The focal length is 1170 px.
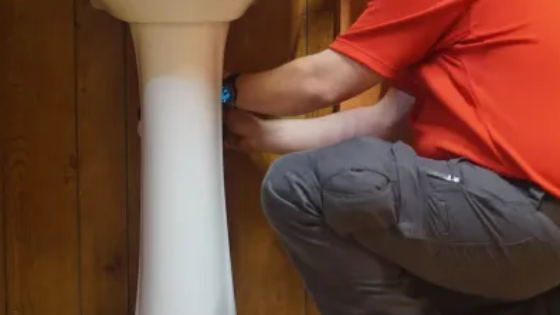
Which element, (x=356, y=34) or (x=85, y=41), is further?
(x=85, y=41)

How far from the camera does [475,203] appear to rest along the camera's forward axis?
73.7 inches

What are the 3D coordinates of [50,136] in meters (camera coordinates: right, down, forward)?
(-0.45, -0.04, 2.35)

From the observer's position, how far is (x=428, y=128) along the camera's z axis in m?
2.00

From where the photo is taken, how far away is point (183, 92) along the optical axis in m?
2.07

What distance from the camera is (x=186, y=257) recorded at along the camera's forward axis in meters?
2.12

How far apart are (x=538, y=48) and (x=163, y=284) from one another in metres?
0.79

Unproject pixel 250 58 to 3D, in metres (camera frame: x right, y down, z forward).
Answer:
(-0.06, -0.20, 2.36)

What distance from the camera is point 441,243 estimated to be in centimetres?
188

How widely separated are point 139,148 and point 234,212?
0.23 m

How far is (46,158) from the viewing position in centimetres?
235

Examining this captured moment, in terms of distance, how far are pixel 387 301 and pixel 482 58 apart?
1.43 feet

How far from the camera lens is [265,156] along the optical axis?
238 centimetres

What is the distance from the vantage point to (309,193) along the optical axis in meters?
1.90

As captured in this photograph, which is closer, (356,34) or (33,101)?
(356,34)

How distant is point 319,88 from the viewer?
2.02 m

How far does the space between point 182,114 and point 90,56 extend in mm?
345

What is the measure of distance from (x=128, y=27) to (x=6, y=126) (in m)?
0.31

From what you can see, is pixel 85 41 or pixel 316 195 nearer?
pixel 316 195

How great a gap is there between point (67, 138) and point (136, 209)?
198 millimetres

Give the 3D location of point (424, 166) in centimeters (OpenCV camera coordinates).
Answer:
(24, 2, 189)
